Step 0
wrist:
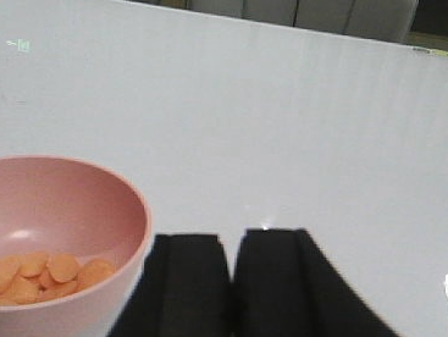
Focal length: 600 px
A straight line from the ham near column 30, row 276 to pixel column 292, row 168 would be 25.2cm long.
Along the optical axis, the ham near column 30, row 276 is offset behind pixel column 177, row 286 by 24.9cm.
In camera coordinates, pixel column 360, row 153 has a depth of 57.0cm.
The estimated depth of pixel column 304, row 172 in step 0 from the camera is 52.5cm.
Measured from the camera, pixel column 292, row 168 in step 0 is 52.9cm away.
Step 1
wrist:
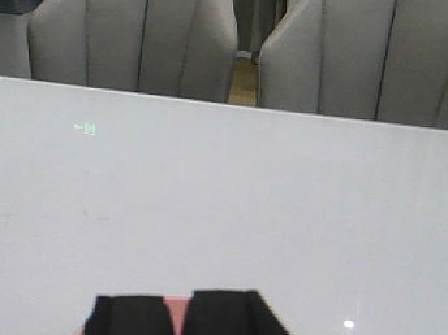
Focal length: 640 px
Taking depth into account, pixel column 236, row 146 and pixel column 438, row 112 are 60.3cm apart.
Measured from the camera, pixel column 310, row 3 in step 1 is 128.3cm away.
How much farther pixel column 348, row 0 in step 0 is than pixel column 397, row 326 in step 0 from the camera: 85.8cm.
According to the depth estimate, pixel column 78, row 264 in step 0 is 36.5cm from the camera.
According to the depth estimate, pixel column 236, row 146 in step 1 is 81.4cm from the camera.
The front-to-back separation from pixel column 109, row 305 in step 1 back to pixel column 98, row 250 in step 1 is 45.5cm.
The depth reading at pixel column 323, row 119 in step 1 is 92.2cm.
